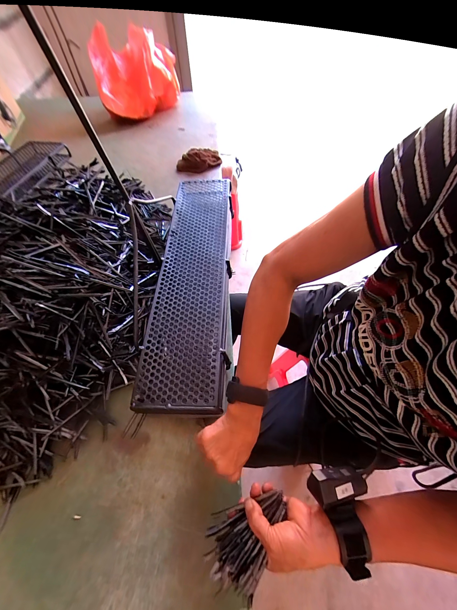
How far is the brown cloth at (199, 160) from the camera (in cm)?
79.9
